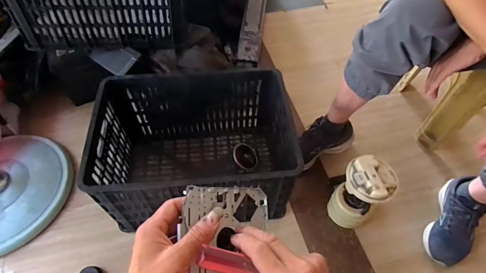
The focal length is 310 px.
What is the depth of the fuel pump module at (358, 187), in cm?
80.8
